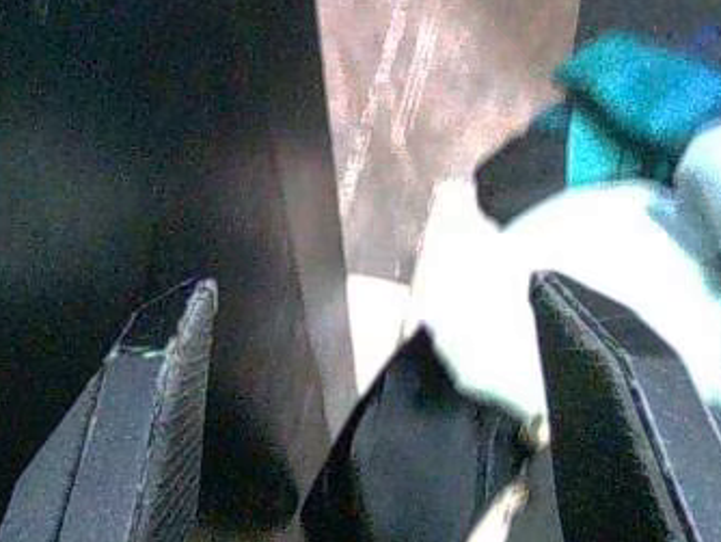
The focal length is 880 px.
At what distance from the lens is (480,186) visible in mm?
283

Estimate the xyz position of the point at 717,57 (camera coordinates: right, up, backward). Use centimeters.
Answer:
(10.7, 6.5, -27.4)

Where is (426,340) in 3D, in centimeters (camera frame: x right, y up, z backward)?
(1.9, -2.0, -26.4)

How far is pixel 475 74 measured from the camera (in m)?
0.913

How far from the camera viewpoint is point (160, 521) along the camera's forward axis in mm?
78

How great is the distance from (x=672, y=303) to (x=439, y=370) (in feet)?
0.216

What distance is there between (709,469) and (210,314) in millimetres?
58

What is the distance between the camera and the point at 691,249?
0.246 m

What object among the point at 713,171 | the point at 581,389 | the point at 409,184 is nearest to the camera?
the point at 581,389

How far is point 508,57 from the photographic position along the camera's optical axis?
0.920 meters

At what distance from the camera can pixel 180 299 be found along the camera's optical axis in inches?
4.13

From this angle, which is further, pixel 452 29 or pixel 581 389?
pixel 452 29

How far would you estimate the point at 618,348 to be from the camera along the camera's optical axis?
9.1cm

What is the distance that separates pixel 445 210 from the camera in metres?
0.294

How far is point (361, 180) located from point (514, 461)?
0.656 m

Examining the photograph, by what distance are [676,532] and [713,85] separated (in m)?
0.215

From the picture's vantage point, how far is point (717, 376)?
0.735 feet

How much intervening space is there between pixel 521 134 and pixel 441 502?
126 mm

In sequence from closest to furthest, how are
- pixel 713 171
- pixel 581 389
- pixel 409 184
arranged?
pixel 581 389
pixel 713 171
pixel 409 184

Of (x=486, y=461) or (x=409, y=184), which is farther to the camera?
(x=409, y=184)

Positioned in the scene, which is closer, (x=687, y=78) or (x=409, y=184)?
(x=687, y=78)

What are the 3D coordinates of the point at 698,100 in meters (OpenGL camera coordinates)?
(0.096, 0.049, -0.258)
